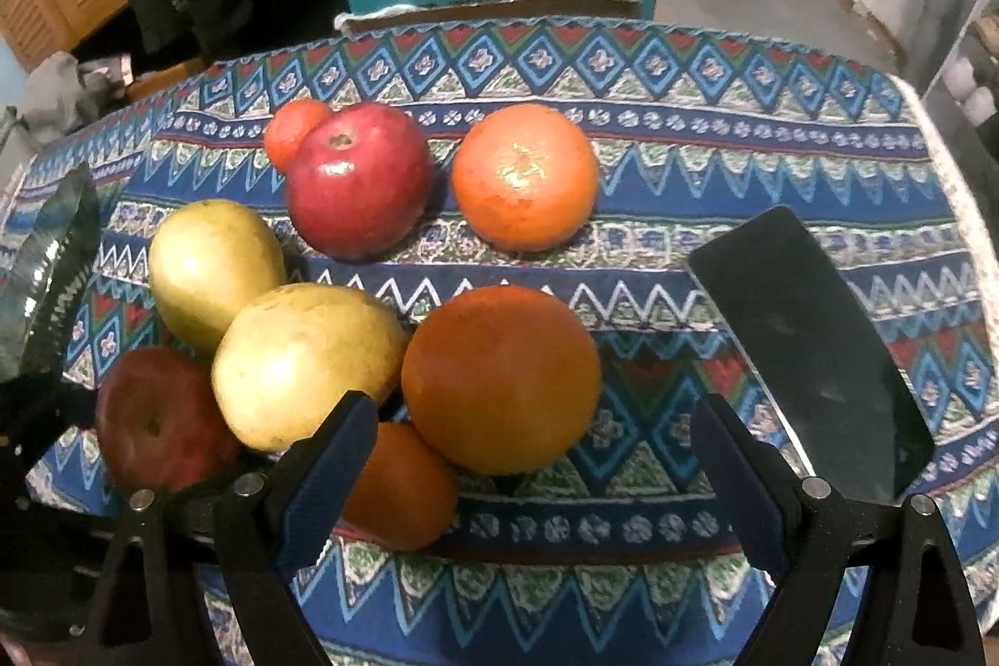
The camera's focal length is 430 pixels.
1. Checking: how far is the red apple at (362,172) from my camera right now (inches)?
Approximately 6.2 in.
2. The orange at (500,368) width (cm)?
It measures about 6.3 cm.
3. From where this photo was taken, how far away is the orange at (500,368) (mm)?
The orange at (500,368) sits about 123 mm away.
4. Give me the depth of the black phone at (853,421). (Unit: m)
Somewhere near 0.143 m.
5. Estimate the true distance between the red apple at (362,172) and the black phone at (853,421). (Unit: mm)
That's roughly 237 mm.
